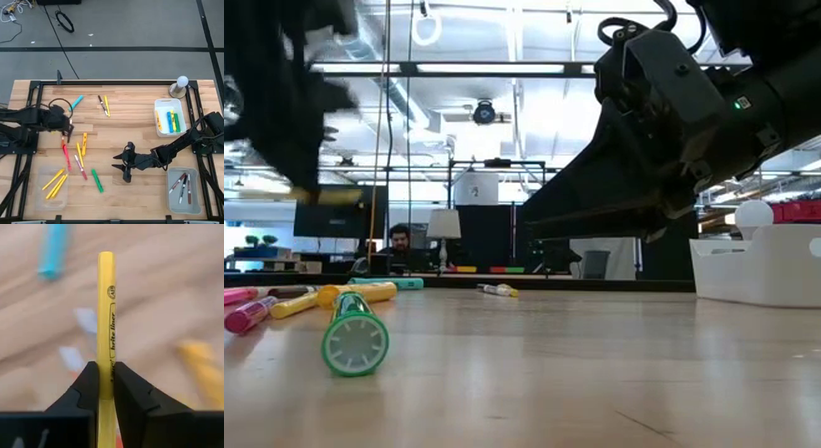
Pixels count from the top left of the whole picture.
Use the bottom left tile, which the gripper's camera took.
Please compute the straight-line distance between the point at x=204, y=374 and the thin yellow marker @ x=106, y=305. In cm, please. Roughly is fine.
Around 17 centimetres.
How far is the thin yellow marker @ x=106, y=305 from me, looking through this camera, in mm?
I'd say 105 millimetres.
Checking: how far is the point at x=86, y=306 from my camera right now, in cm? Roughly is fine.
Close to 23 centimetres.
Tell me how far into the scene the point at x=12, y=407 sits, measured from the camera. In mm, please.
Around 200 millimetres.
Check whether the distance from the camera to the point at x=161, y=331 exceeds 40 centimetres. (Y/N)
N
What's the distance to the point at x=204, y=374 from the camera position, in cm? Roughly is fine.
Somewhere near 23 centimetres.
